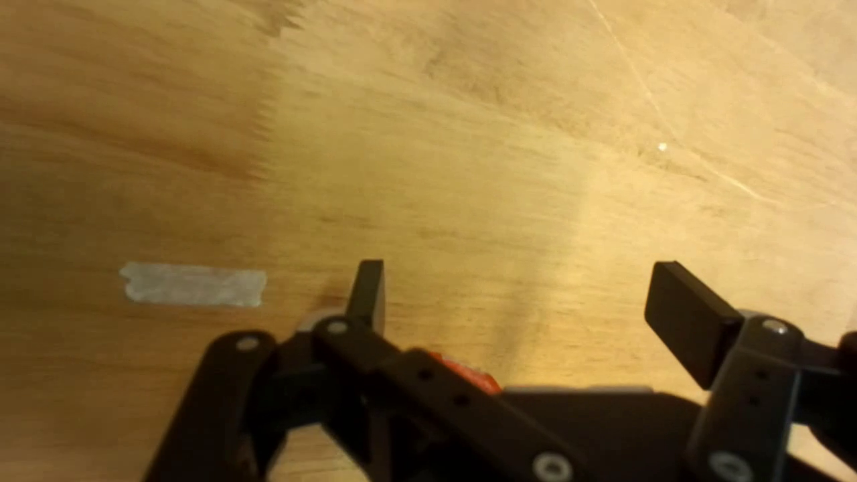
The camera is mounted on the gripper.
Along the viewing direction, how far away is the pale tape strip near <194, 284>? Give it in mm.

Approx. 157 millimetres

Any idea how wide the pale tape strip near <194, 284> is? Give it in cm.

Approx. 1.3 centimetres

